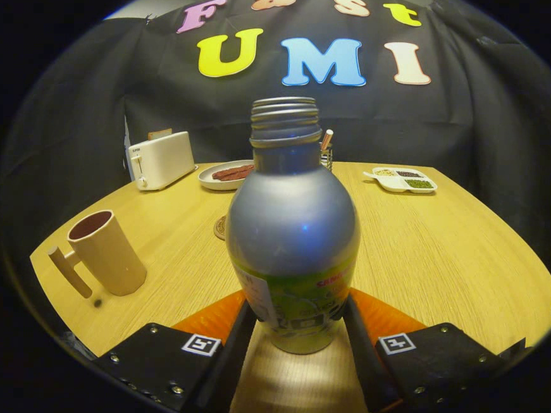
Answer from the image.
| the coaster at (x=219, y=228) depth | 32.8 cm |
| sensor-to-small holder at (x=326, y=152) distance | 40.9 cm |
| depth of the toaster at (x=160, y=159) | 54.6 cm |
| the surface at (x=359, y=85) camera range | 57.9 cm |
